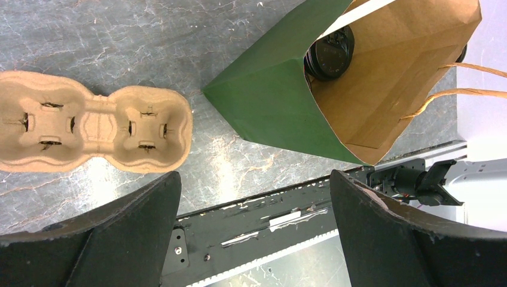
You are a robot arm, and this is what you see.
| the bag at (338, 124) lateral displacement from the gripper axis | 96 millimetres to the right |
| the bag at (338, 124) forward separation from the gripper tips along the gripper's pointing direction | 126 millimetres |
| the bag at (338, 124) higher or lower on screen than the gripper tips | higher |
